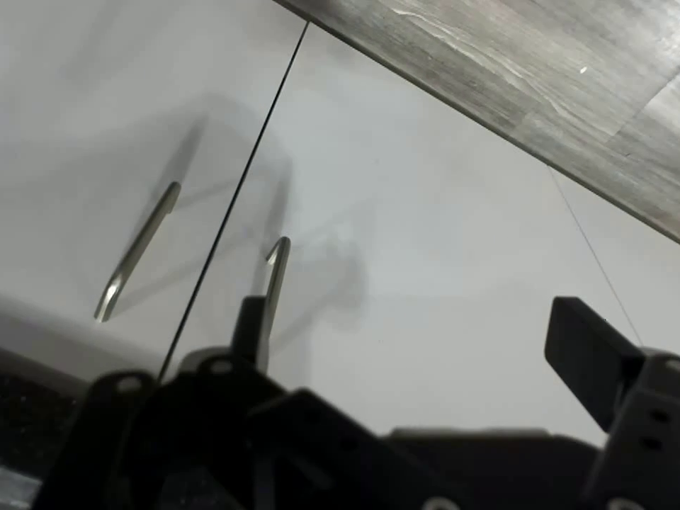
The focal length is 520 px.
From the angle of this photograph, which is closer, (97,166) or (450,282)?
(97,166)

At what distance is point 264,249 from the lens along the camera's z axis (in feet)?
1.197

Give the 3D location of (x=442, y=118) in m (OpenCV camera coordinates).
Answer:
(0.152, -0.205, 0.793)

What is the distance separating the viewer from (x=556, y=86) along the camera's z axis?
3.060 ft

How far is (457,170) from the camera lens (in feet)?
2.203

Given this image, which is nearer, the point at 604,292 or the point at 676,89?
the point at 604,292

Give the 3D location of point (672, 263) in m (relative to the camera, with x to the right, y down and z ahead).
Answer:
(0.548, 0.014, 0.898)

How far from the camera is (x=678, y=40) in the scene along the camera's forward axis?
881 mm

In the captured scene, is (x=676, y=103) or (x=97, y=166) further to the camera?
(x=676, y=103)

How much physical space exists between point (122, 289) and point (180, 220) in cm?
7.7

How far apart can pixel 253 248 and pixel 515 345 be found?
0.798ft

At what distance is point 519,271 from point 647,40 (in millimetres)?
579

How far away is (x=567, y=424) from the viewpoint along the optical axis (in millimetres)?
414

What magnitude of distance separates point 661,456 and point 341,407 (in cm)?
23.0

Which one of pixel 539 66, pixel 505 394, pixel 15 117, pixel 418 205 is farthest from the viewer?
pixel 539 66

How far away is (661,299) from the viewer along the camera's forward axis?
0.737 m

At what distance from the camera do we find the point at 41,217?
280mm

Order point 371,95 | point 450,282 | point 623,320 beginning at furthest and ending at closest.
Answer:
point 371,95 > point 623,320 > point 450,282

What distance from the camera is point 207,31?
0.577m

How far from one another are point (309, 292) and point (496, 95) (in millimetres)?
728

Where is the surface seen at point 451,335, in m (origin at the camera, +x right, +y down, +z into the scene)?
(0.087, 0.063, 0.413)

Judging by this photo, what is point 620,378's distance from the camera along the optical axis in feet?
0.424
